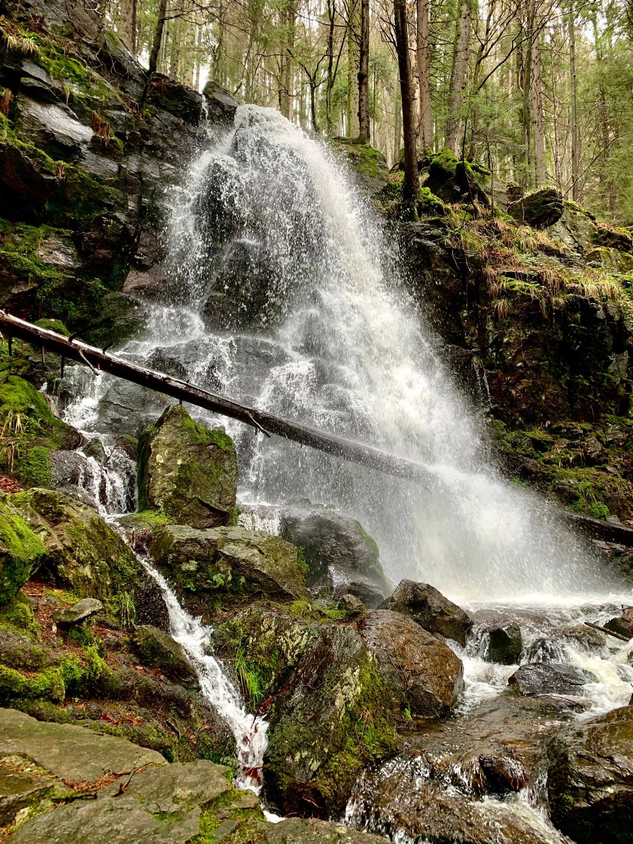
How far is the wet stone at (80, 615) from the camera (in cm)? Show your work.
Endpoints: (56, 624), (101, 602)
Physical size ≈ 32.3 cm
Apparent size = √((101 − 56)² + (624 − 602)²) = 50 px
Focal length ≈ 450 px
Distance = focal length × physical size / apparent size = 450 × 32.3 / 50 = 290.7 cm
